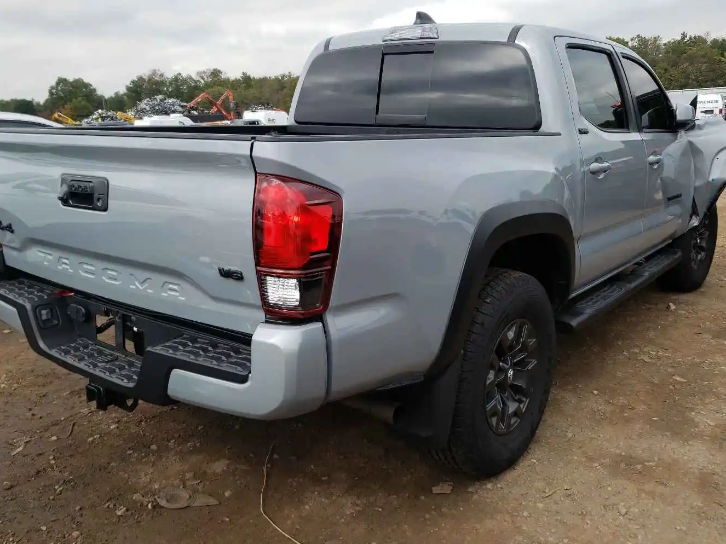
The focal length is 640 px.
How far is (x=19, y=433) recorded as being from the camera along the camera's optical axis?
3194 mm

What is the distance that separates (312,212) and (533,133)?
1415 millimetres

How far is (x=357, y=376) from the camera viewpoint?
2.06 m

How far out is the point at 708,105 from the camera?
28.4 m

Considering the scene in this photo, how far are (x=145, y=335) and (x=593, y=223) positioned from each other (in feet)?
7.47

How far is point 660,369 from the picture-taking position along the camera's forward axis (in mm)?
3948

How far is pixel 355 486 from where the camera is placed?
277 centimetres

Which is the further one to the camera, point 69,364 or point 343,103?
point 343,103

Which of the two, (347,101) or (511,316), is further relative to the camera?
(347,101)

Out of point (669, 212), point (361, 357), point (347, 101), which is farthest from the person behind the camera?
point (669, 212)

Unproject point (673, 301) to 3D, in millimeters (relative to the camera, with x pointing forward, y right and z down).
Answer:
(5255, 2496, 240)

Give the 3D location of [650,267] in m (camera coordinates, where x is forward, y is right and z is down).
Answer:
(4.32, 1.90, -0.03)

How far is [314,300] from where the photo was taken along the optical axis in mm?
1889

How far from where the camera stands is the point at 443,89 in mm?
3292

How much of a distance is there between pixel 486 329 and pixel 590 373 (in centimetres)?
174

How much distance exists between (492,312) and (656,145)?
7.34 ft

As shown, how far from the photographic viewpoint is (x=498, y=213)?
246cm

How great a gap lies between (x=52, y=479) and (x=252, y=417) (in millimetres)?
1397

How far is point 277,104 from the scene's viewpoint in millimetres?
63444

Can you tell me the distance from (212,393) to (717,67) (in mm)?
82757

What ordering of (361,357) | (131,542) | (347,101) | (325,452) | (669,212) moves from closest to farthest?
(361,357)
(131,542)
(325,452)
(347,101)
(669,212)

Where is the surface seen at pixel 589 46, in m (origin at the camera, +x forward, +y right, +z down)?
(3.59, 1.26, -1.26)

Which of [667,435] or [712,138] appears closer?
[667,435]
